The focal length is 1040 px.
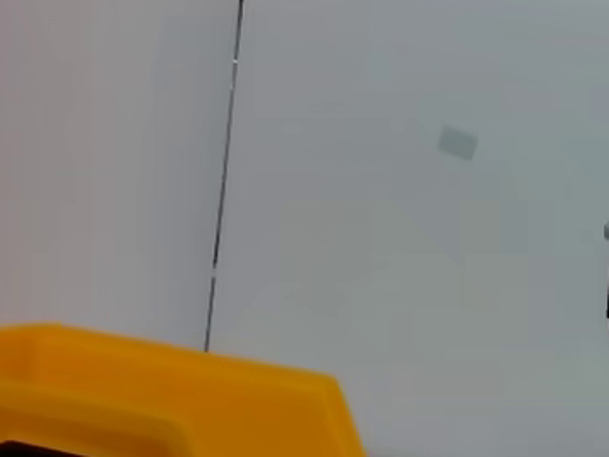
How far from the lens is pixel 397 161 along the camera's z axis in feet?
2.649

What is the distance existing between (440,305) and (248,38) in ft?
0.866

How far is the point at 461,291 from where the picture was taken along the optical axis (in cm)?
78.8

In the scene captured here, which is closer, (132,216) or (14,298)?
(14,298)

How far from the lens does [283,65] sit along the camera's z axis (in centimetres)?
84.1

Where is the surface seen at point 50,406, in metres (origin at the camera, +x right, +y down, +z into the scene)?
(-0.098, 0.069, 0.409)

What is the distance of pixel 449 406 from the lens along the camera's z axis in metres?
0.791

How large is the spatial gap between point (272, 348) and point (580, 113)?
0.304 metres

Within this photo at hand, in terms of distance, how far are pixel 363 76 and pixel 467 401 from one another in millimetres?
265

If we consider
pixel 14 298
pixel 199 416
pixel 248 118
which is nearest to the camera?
pixel 199 416

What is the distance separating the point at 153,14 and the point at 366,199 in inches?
8.22

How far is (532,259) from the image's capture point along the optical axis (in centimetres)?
76.9

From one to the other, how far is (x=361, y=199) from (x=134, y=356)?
1.049 feet

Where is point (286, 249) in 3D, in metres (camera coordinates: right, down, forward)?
(-0.014, 0.017, 0.840)

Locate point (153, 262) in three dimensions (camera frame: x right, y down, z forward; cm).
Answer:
(-11.2, 2.6, 78.6)

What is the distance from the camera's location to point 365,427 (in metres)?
0.814

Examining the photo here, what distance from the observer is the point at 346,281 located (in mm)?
822

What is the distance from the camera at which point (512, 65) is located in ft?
2.549

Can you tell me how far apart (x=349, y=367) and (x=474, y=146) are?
7.83 inches

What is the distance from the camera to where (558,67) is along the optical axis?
765 mm

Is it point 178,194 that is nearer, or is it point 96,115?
point 96,115

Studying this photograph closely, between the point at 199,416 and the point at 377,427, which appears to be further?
the point at 377,427

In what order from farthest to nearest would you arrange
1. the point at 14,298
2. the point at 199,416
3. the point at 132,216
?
the point at 132,216, the point at 14,298, the point at 199,416
